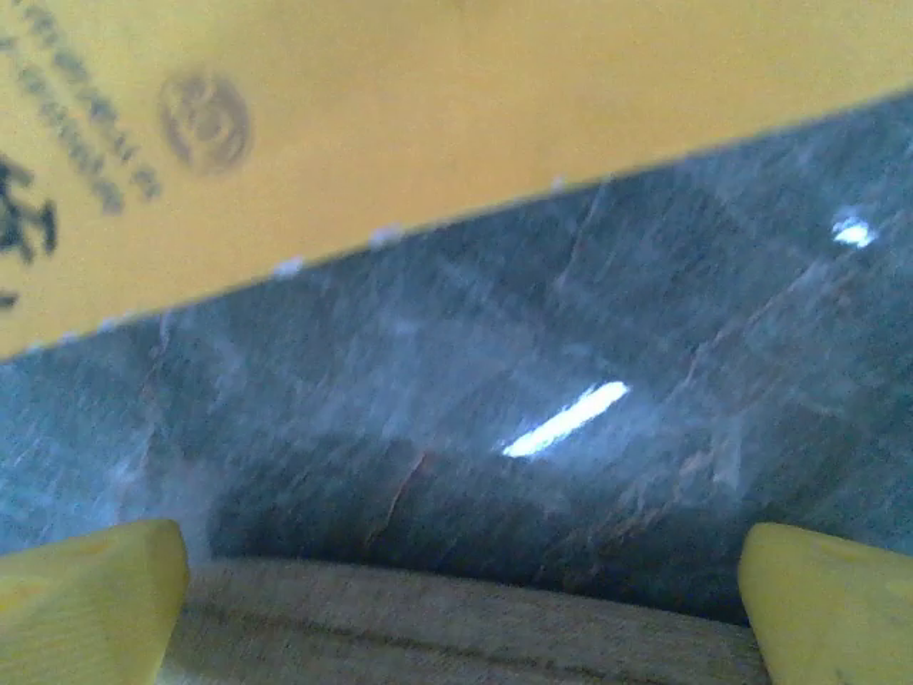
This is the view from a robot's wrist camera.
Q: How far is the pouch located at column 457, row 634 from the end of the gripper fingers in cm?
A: The fingertips are 1.5cm from the pouch located at column 457, row 634.
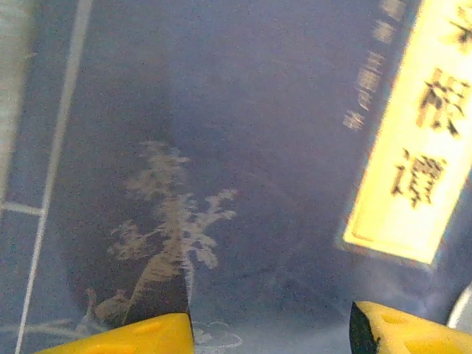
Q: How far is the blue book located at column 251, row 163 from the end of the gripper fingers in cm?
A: The fingertips are 4.5cm from the blue book located at column 251, row 163.
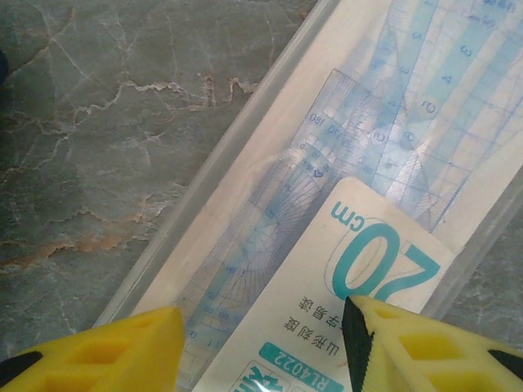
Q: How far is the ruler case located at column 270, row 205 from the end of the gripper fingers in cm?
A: The fingertips are 3.2cm from the ruler case located at column 270, row 205.
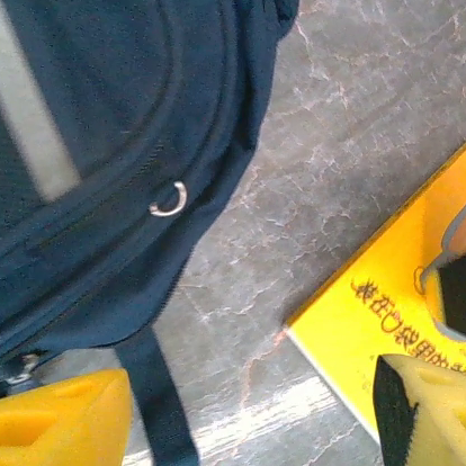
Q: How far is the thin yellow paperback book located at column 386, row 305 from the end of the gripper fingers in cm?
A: The fingertips are 22.7cm from the thin yellow paperback book located at column 386, row 305.
